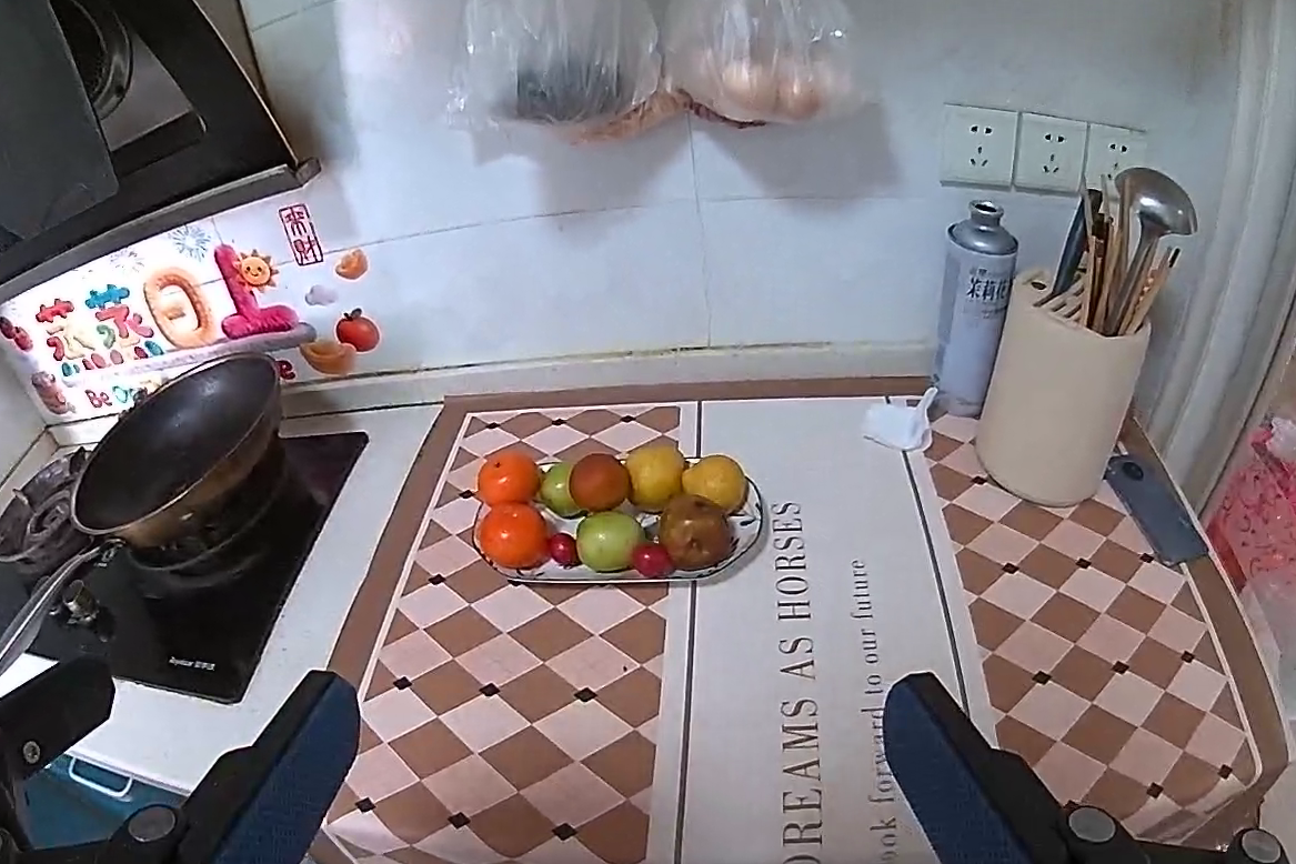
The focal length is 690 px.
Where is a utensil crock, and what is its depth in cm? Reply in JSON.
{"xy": [1063, 412], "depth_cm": 54.1}
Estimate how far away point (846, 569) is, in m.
0.600
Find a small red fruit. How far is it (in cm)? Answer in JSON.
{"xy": [563, 551], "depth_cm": 63.0}
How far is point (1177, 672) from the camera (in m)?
0.443
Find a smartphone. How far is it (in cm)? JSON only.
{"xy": [1157, 506], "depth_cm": 57.1}
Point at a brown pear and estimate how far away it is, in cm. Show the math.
Location: (696, 529)
Endpoints: (673, 500), (717, 564)
Apparent size = sqrt((717 - 673)^2 + (564 - 500)^2) = 78 px
Actual size: about 6.7 cm
Distance = focal length * actual size / apparent size = 690 * 6.7 / 78 = 59.3 cm
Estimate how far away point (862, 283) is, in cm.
72.8
